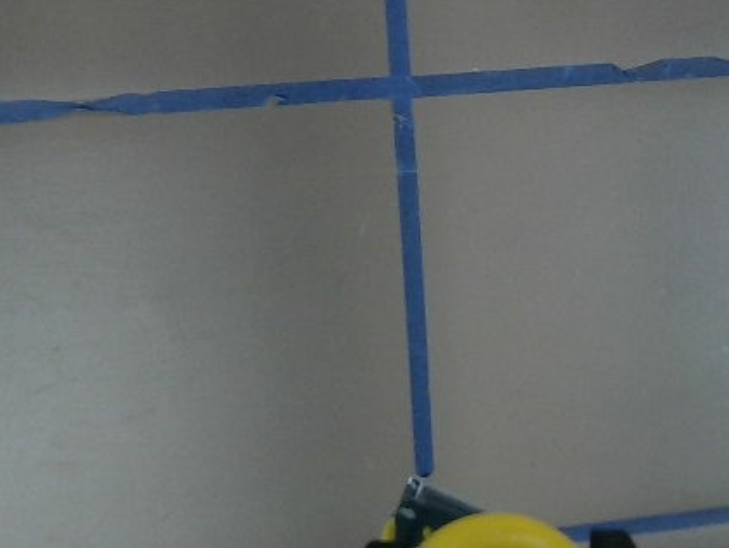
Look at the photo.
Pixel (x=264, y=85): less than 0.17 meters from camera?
No
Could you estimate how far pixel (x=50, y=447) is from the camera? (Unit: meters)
0.406 meters
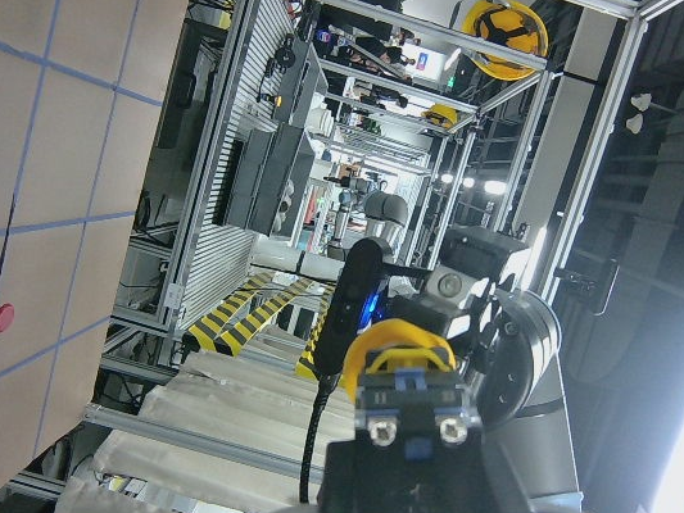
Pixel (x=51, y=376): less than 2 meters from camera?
Yes
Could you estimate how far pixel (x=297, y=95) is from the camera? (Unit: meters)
2.545 meters
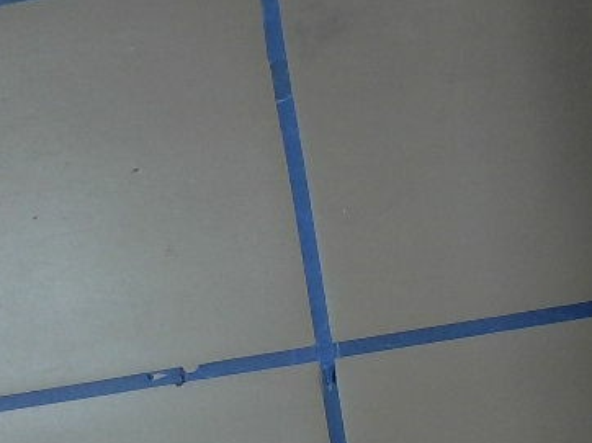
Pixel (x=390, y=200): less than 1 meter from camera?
Yes
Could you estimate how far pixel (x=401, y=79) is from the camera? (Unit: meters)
0.443 meters
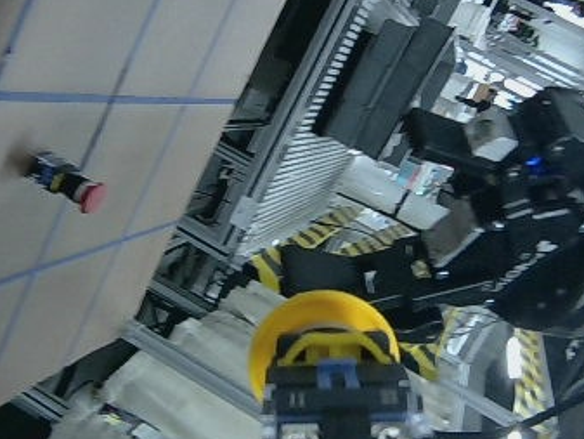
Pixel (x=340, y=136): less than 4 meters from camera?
Yes
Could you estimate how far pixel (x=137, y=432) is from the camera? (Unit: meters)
2.403 meters
